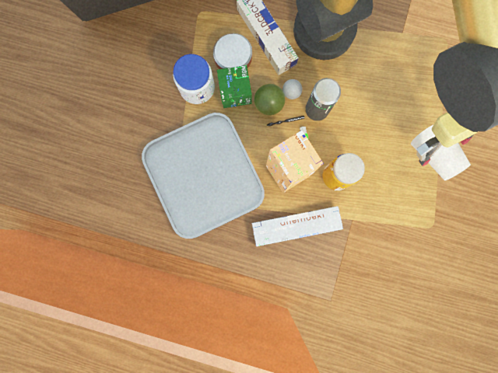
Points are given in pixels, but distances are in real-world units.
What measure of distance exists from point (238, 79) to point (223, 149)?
0.503 feet

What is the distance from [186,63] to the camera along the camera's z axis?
887 mm

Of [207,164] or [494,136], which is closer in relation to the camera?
[207,164]

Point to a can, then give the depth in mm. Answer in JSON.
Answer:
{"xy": [322, 99], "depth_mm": 847}

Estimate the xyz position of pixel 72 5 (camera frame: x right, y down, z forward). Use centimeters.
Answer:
(-35.5, -36.6, 89.4)

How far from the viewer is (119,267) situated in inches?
58.52

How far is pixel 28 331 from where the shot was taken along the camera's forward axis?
166.6 cm

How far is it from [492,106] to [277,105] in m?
0.50

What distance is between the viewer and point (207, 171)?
3.167 ft

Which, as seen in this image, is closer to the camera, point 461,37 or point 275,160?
point 461,37

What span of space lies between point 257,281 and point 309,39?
3.269 ft

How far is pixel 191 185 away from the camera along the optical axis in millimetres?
962

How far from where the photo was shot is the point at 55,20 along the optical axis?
1004mm

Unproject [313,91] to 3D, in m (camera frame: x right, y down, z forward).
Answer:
(0.124, -0.183, 0.852)

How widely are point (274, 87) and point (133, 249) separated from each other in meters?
1.02

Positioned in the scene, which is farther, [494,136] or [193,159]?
[494,136]

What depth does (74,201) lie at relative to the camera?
963 millimetres

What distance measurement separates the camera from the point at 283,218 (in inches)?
36.21
